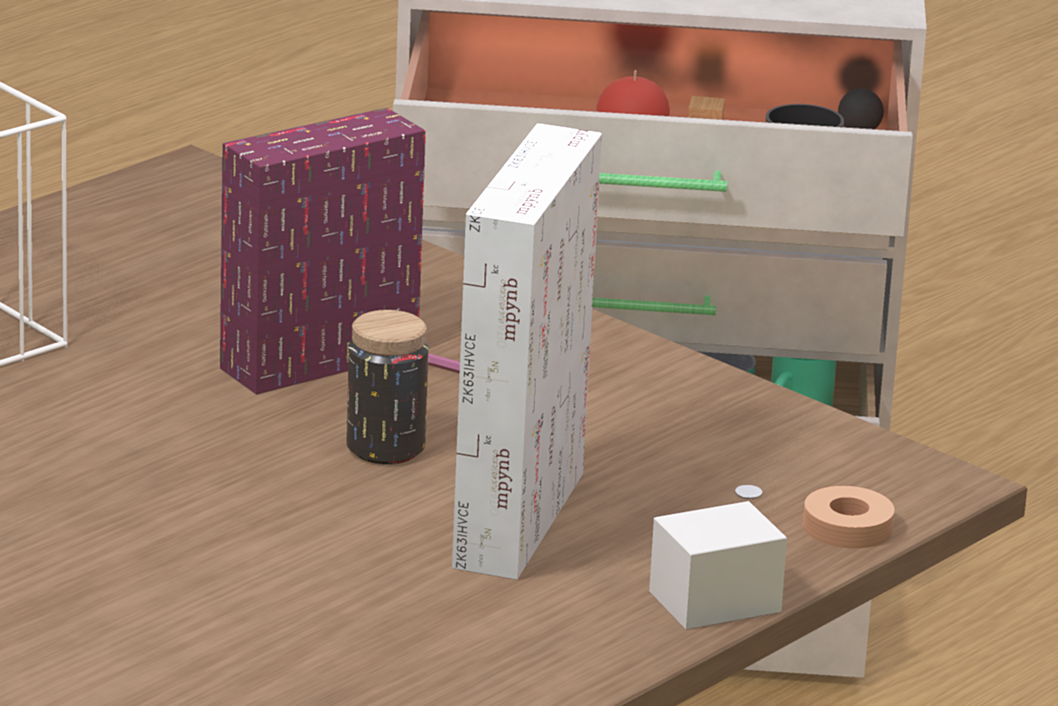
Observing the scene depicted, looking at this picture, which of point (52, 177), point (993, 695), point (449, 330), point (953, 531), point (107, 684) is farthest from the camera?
point (52, 177)

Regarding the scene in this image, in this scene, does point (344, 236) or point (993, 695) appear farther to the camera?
point (993, 695)

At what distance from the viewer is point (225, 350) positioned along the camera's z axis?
336.7 cm

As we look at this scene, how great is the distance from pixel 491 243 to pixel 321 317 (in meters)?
0.425

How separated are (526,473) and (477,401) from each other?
73 millimetres

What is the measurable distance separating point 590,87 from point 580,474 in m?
1.144

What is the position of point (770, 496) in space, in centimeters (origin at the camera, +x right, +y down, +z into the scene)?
(19.5, 11.6, 321.2)

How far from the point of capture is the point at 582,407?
319.1 cm

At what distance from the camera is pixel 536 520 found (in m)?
3.094

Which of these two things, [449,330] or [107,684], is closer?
[107,684]

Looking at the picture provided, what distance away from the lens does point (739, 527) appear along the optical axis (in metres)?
3.019

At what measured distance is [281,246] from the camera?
129.74 inches

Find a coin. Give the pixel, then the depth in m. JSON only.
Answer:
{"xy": [748, 492], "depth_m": 3.212}

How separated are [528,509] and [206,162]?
84.8 centimetres

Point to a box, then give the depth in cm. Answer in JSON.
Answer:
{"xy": [316, 242], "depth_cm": 331.6}

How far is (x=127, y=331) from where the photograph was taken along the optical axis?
11.297ft

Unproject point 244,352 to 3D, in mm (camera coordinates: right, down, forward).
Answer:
(-239, 0, 3340)

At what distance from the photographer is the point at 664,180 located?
395.6 cm

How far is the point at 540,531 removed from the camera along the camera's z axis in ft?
10.226
